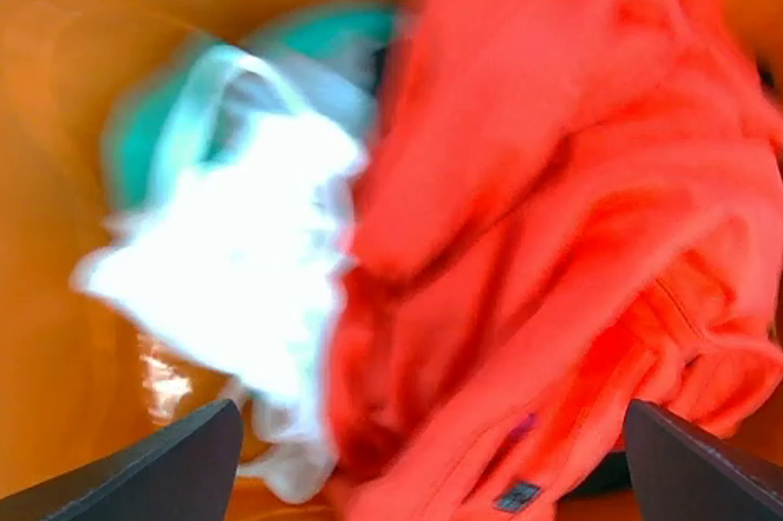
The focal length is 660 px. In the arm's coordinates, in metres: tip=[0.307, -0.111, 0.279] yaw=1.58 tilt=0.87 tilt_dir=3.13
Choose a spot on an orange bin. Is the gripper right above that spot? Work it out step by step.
Orange bin: pixel (67, 15)
Going straight down, the gripper lands at: (429, 381)
Offset right in the picture ~ -0.151 m
Offset up in the picture ~ 0.150 m
Picture right, in the arm's axes = (cos(yaw), sin(yaw)) = (cos(1.58), sin(1.58)) = (-0.009, 1.000)
Picture up, in the arm's axes = (-sin(yaw), cos(yaw)) = (-1.000, -0.009)
Move = offset right * picture right + offset up * picture up = -0.151 * (-0.009, 1.000) + 0.150 * (-1.000, -0.009) = (-0.149, -0.152) m
Goal = tip + move = (0.307, -0.111) + (-0.149, -0.152) = (0.158, -0.263) m
Distance to move = sqrt((-0.149)**2 + (-0.152)**2) = 0.213 m
Lined up (within 0.02 m)? 0.213 >= 0.02, so no
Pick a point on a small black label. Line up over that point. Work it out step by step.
Small black label: pixel (522, 493)
Going straight down, the gripper lands at: (429, 381)
Offset right in the picture ~ 0.034 m
Offset up in the picture ~ -0.042 m
Picture right, in the arm's axes = (cos(yaw), sin(yaw)) = (cos(1.58), sin(1.58)) = (-0.009, 1.000)
Picture up, in the arm's axes = (-sin(yaw), cos(yaw)) = (-1.000, -0.009)
Move = offset right * picture right + offset up * picture up = 0.034 * (-0.009, 1.000) + (-0.042) * (-1.000, -0.009) = (0.042, 0.034) m
Goal = tip + move = (0.307, -0.111) + (0.042, 0.034) = (0.349, -0.077) m
Distance to move = sqrt(0.042**2 + 0.034**2) = 0.054 m
Lined up already (within 0.02 m)? 0.054 >= 0.02, so no
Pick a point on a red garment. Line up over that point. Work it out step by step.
Red garment: pixel (574, 221)
Going straight down, the gripper lands at: (429, 381)
Offset right in the picture ~ 0.049 m
Offset up in the picture ~ 0.055 m
Picture right, in the arm's axes = (cos(yaw), sin(yaw)) = (cos(1.58), sin(1.58)) = (-0.009, 1.000)
Picture up, in the arm's axes = (-sin(yaw), cos(yaw)) = (-1.000, -0.009)
Move = offset right * picture right + offset up * picture up = 0.049 * (-0.009, 1.000) + 0.055 * (-1.000, -0.009) = (-0.055, 0.049) m
Goal = tip + move = (0.307, -0.111) + (-0.055, 0.049) = (0.252, -0.062) m
Distance to move = sqrt((-0.055)**2 + 0.049**2) = 0.074 m
Lined up already (within 0.02 m)? 0.074 >= 0.02, so no
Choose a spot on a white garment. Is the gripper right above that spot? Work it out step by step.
White garment: pixel (227, 267)
Going straight down, the gripper lands at: (429, 381)
Offset right in the picture ~ -0.079 m
Offset up in the picture ~ 0.044 m
Picture right, in the arm's axes = (cos(yaw), sin(yaw)) = (cos(1.58), sin(1.58)) = (-0.009, 1.000)
Picture up, in the arm's axes = (-sin(yaw), cos(yaw)) = (-1.000, -0.009)
Move = offset right * picture right + offset up * picture up = -0.079 * (-0.009, 1.000) + 0.044 * (-1.000, -0.009) = (-0.043, -0.079) m
Goal = tip + move = (0.307, -0.111) + (-0.043, -0.079) = (0.264, -0.190) m
Distance to move = sqrt((-0.043)**2 + (-0.079)**2) = 0.090 m
Lined up (within 0.02 m)? 0.090 >= 0.02, so no
